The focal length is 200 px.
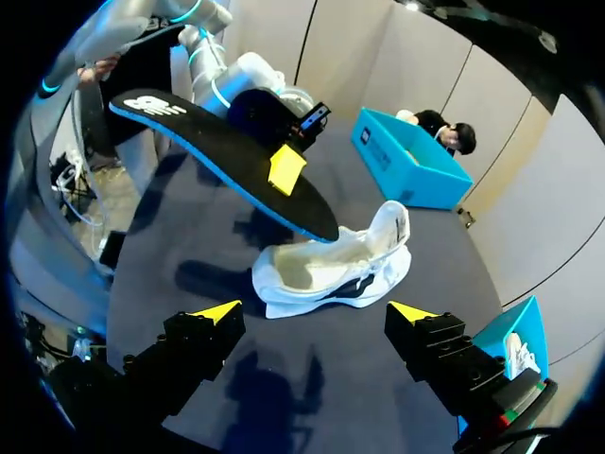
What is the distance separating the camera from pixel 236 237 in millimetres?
352

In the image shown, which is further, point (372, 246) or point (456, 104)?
point (456, 104)

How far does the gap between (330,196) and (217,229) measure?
0.27 meters

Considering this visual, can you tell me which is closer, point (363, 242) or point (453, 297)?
point (363, 242)

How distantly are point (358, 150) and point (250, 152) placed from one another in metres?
0.59

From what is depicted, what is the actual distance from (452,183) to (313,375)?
583 millimetres

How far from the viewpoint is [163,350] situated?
0.151 ft

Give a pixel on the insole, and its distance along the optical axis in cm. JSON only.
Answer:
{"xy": [213, 156], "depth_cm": 10.5}

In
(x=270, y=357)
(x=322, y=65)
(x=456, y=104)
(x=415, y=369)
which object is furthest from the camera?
(x=456, y=104)

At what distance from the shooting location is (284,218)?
128mm

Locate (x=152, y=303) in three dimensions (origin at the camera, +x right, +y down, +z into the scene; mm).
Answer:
(-273, 118, 235)

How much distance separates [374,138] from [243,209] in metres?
0.44

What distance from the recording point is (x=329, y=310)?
0.31m

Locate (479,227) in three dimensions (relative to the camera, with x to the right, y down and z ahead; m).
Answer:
(1.414, -0.045, 1.282)

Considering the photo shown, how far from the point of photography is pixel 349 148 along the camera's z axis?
0.66m

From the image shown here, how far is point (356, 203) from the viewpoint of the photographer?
1.576 feet

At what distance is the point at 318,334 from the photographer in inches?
11.10

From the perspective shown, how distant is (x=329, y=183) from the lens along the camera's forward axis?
1.658 ft

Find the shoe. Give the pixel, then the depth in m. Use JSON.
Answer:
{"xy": [333, 270], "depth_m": 0.323}
